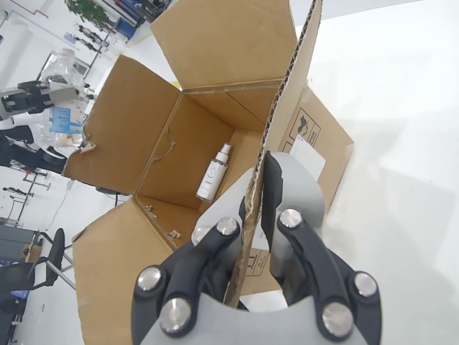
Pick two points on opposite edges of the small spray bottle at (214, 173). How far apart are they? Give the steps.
Real size ≈ 13.1 cm
Edges: (202, 200), (228, 143)
Size in the image = √((228 − 202)² + (200 − 143)²) = 63 px
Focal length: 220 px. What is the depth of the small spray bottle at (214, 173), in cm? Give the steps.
Depth = focal length × real size / size in the image = 220 × 13.1 / 63 = 45.7 cm
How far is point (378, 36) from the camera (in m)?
0.362
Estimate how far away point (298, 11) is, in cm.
181.2
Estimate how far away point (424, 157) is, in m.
0.267
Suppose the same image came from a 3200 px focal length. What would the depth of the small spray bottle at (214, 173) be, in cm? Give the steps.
Depth = focal length × real size / size in the image = 3200 × 13.1 / 63 = 665.4 cm
